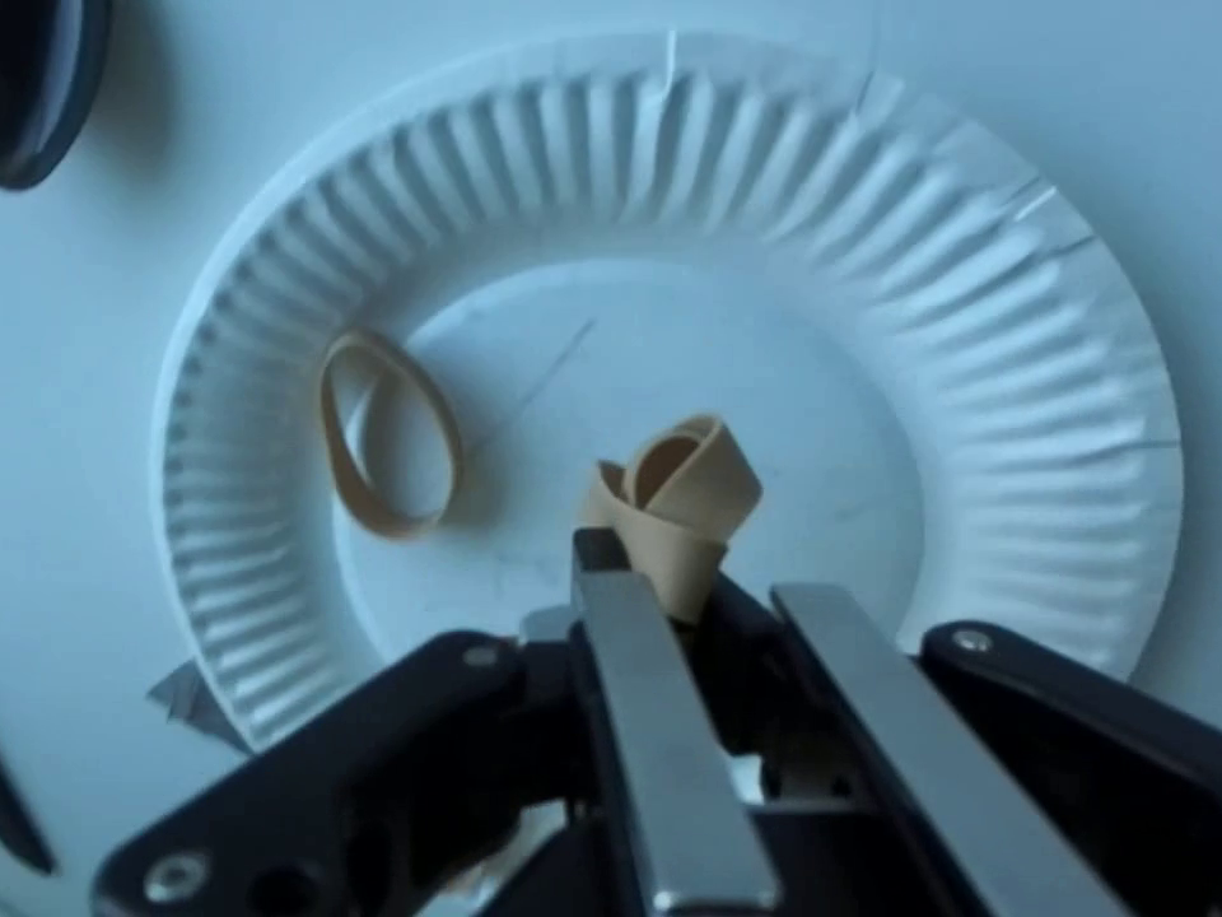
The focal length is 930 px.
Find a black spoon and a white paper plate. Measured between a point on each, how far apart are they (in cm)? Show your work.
Black spoon: at (24, 42), depth ≈ 19.5 cm
White paper plate: at (663, 227), depth ≈ 19.4 cm
Gap across the image ≈ 13.8 cm
Depth gap = 19.5 - 19.4 = 0.1 cm
Straight-line distance = √(gap across the image² + depth gap²) = √(13.8² + 0.1²) = 13.8 cm
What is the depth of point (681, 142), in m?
0.18
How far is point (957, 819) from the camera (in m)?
0.08
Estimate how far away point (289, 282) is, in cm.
20.9
